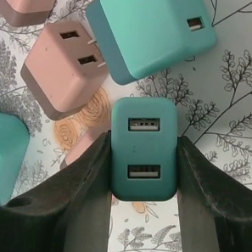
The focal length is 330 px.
what length is the teal usb plug near [145, 138]
A) 40 mm
B) 64 mm
A

Ignore everything else; how wide is the teal usb plug near [145, 138]?
A) 25 mm
B) 13 mm
A

